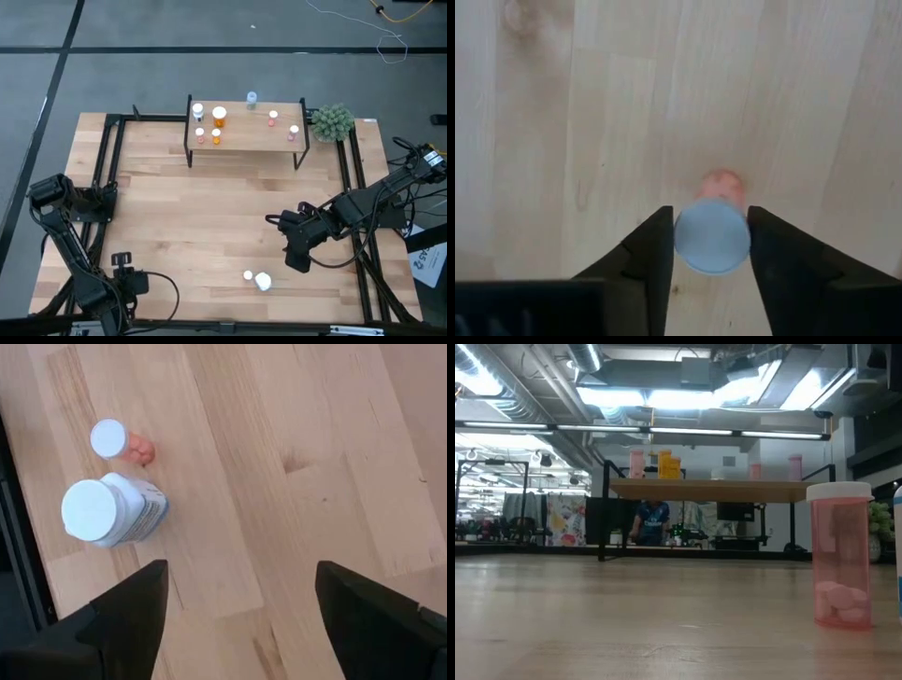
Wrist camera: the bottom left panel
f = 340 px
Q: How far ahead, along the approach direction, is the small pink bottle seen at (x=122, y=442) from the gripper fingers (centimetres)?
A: Estimated 14.2 centimetres.
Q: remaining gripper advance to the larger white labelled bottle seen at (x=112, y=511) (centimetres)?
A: Roughly 10.5 centimetres ahead of the tips.
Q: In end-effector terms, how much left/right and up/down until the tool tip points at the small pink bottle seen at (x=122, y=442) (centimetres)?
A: 7.4 centimetres left and 2.2 centimetres up, then it's aligned.
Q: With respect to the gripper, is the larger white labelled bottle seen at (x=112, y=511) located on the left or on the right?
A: Left, I think.
